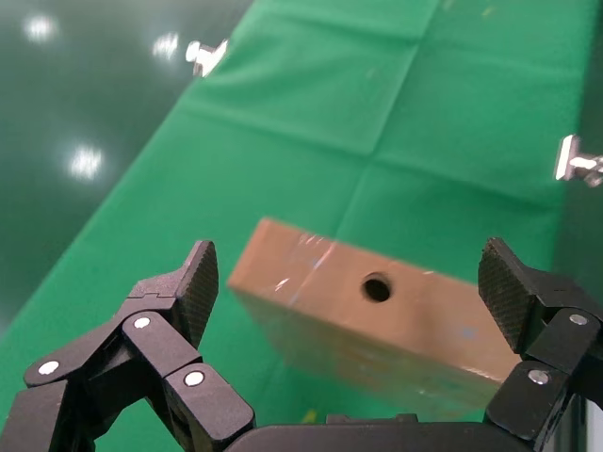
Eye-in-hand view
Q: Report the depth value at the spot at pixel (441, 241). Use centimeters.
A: approx. 49.3cm
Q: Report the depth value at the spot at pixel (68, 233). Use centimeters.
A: approx. 51.5cm
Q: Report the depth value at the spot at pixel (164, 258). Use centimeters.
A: approx. 49.4cm
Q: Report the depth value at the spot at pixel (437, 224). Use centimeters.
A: approx. 50.3cm
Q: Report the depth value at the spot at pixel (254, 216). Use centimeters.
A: approx. 51.5cm
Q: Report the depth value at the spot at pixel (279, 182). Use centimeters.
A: approx. 53.4cm
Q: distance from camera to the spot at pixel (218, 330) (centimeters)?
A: approx. 45.6cm
